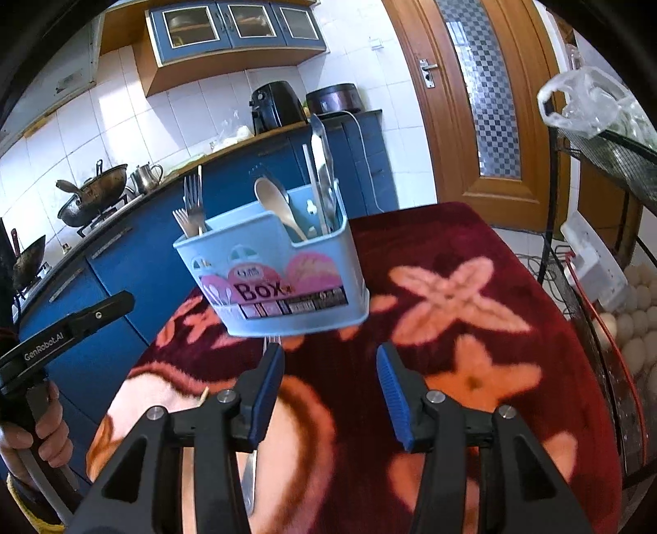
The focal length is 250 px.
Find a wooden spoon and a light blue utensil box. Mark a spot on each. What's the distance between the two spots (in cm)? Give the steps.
Wooden spoon: pixel (267, 193), depth ~ 24.0 cm
Light blue utensil box: pixel (267, 282), depth ~ 24.2 cm
Difference across the image ~ 9.1 cm
Depth difference = 24.2 - 24.0 = 0.2 cm
Distance = sqrt(difference across the image**2 + depth difference**2) = sqrt(9.1**2 + 0.2**2) = 9.1 cm
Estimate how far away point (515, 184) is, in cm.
103.7
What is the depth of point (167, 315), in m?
0.675
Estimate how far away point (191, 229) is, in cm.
27.1
